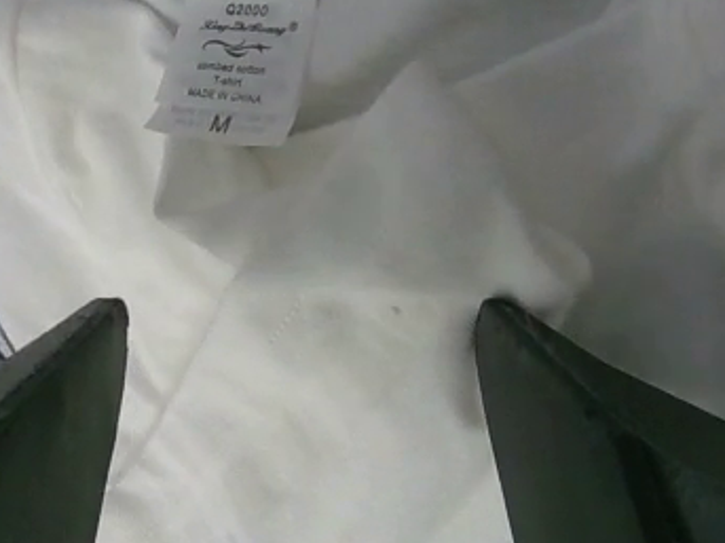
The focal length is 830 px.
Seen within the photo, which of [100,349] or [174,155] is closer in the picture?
[100,349]

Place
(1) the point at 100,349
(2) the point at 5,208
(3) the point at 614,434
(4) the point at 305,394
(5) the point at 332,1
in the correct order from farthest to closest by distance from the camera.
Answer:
(2) the point at 5,208, (4) the point at 305,394, (5) the point at 332,1, (1) the point at 100,349, (3) the point at 614,434

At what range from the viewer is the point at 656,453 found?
0.08 meters

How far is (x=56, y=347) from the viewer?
0.11 m

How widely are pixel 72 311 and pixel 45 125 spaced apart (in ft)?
0.21

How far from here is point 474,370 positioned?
0.15 meters

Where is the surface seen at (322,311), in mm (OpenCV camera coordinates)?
(-8, 8, 160)

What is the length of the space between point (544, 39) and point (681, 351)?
0.171ft

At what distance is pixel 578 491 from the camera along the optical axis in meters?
0.10

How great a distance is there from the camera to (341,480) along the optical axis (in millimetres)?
182

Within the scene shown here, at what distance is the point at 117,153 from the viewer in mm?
179

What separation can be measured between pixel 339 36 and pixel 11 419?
9.0cm

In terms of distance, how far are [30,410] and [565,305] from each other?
82mm

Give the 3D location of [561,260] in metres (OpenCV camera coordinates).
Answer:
(0.031, -0.002, 0.133)

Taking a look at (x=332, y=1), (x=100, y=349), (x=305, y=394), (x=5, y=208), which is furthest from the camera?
(x=5, y=208)

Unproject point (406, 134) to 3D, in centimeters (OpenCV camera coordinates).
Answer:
(0.7, -2.3, 13.9)

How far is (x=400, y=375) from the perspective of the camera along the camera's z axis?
16.0 centimetres

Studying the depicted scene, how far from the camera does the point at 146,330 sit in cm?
20.6

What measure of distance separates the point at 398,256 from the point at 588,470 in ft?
0.20

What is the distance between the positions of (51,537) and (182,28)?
0.10 metres

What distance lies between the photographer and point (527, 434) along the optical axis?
11.9 centimetres

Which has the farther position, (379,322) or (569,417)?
(379,322)

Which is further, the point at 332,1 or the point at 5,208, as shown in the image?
the point at 5,208
